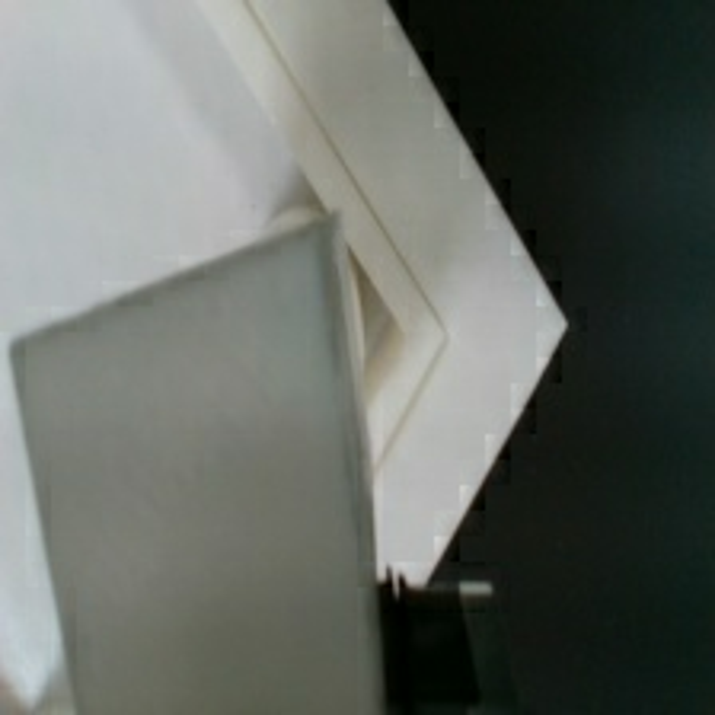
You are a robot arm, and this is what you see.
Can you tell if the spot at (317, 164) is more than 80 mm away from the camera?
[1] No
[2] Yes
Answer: [2]
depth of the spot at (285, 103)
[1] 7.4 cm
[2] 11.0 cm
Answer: [2]
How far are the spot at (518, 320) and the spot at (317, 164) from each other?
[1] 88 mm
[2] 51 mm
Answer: [2]
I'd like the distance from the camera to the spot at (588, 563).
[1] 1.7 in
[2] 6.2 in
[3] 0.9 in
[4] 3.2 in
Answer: [2]
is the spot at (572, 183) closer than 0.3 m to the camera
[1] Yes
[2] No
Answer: [1]
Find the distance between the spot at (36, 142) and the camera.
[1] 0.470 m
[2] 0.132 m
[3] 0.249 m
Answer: [2]
